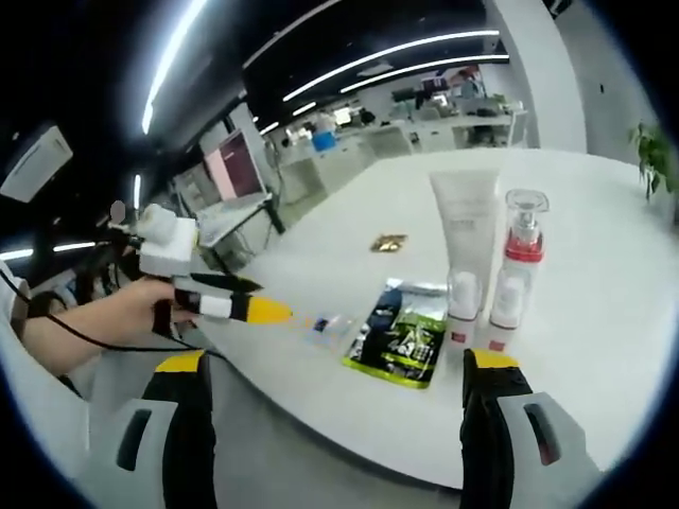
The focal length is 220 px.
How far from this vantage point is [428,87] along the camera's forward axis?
10.266 ft

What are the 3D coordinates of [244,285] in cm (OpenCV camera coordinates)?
(-13.3, 4.4, 30.9)

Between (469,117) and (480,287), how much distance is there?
3378mm

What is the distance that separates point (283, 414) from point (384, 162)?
115.4cm

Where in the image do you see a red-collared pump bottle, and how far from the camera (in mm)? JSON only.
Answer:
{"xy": [523, 235], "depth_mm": 134}

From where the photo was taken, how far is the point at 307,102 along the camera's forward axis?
393.5cm

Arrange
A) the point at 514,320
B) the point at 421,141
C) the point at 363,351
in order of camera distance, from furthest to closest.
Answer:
1. the point at 421,141
2. the point at 363,351
3. the point at 514,320

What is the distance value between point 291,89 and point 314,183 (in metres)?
2.44

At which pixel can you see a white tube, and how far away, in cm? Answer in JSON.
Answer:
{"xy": [466, 228], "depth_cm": 17.2}

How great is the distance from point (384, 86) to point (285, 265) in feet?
15.06

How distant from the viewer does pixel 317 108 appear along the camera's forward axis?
4001mm

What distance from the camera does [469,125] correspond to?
66.84 inches

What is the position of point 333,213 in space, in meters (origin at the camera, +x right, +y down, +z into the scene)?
(-0.006, -0.136, 0.714)

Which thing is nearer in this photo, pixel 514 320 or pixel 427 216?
pixel 514 320

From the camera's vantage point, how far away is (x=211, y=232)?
0.63 m

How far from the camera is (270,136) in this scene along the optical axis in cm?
438.5

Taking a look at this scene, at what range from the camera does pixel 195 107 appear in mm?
498

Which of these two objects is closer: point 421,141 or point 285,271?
point 285,271

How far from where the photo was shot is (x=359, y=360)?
260 millimetres
